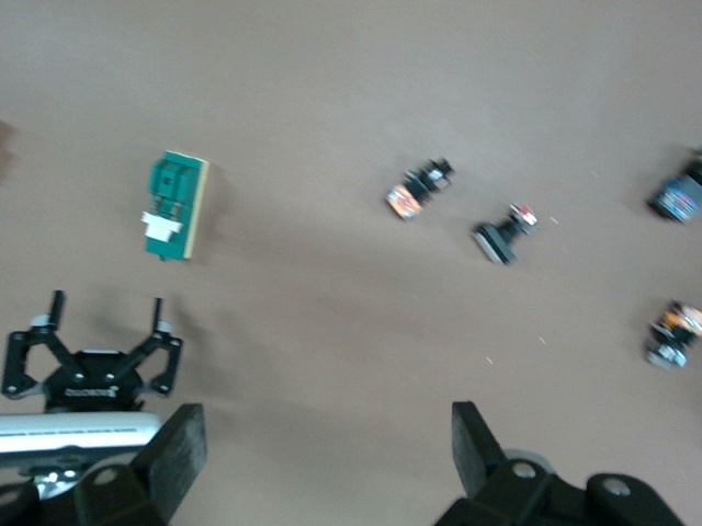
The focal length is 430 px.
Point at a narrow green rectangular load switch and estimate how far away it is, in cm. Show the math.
Location: (179, 175)
Endpoints: (161, 260), (182, 154)
Apparent size = √((182 − 161)² + (260 − 154)²) = 108 px
Physical size ≈ 12.5 cm
Distance from the camera = focal length × physical size / apparent size = 430 × 12.5 / 108 = 49.8 cm
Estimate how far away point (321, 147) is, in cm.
48.6
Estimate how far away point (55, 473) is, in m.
0.340
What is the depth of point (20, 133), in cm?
50.7
